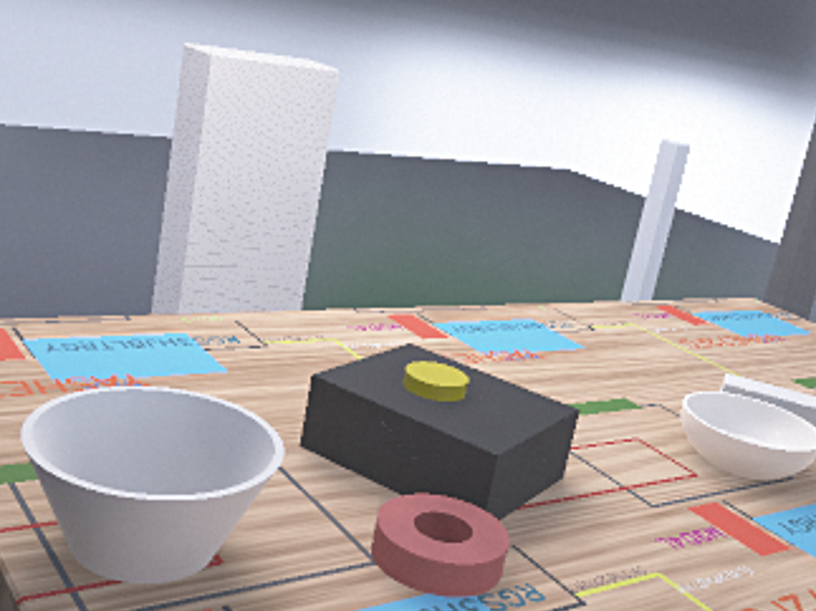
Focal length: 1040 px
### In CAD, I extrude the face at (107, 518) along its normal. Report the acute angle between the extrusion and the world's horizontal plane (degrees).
~24°

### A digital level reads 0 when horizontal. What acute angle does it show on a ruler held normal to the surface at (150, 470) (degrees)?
~24°

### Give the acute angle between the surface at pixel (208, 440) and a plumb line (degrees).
~24°

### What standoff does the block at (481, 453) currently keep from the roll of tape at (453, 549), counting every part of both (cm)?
~0.8 centimeters

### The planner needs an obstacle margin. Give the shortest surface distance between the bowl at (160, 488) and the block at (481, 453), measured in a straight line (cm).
~9.1 centimeters

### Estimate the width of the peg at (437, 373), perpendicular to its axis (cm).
~4.0 centimeters

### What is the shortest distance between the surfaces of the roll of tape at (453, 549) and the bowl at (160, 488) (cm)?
~6.6 centimeters

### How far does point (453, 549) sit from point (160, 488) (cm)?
~15.7 centimeters

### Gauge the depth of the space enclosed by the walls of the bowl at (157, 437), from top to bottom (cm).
~5.6 centimeters

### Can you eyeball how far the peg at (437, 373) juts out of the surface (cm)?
~1.0 centimeters

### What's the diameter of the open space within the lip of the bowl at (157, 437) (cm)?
~11.4 centimeters

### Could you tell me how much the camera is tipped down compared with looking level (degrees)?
~17°

